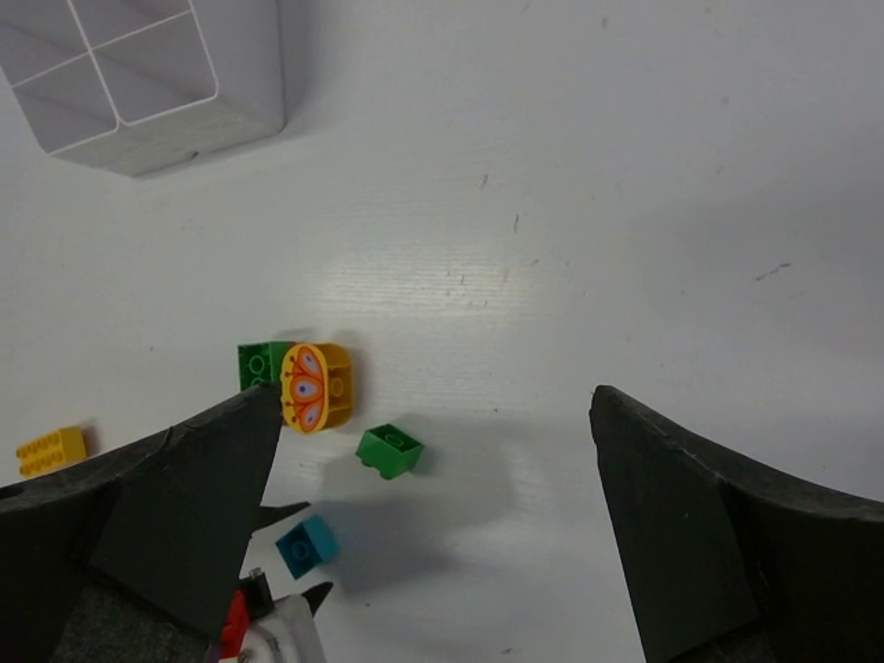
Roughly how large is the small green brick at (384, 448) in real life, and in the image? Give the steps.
Real size ~ 3.9 cm
Edges: (363, 434), (411, 467)
Size in pixels = sqrt((411 - 363)**2 + (467 - 434)**2) = 58 px
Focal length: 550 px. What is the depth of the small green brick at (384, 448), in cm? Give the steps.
Depth = focal length * real size / size in pixels = 550 * 3.9 / 58 = 37.0 cm
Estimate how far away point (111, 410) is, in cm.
49.8
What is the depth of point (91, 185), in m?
0.513
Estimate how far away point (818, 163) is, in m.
0.290
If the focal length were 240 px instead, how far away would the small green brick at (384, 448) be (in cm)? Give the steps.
Depth = focal length * real size / size in pixels = 240 * 3.9 / 58 = 16.1 cm
